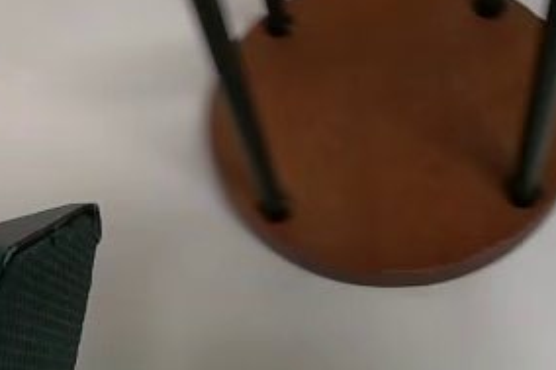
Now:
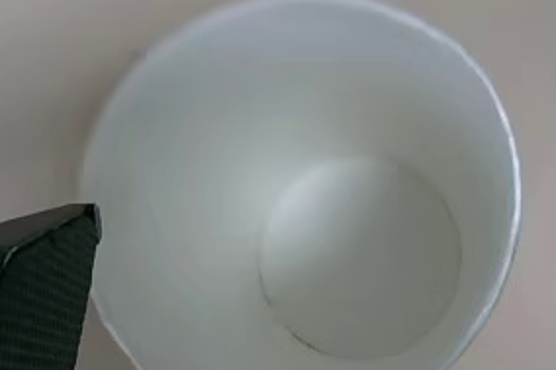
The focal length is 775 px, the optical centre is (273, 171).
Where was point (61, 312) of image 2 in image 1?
on the gripper
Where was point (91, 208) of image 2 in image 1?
on the gripper
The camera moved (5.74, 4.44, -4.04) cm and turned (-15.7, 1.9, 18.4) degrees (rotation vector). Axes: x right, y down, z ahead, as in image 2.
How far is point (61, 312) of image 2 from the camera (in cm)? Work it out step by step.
In image 1: it moves with the camera, so can't triangulate
Estimated depth ~ 9.0 cm
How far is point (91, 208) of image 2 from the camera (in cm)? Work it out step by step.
In image 1: it moves with the camera, so can't triangulate
Estimated depth ~ 10.2 cm
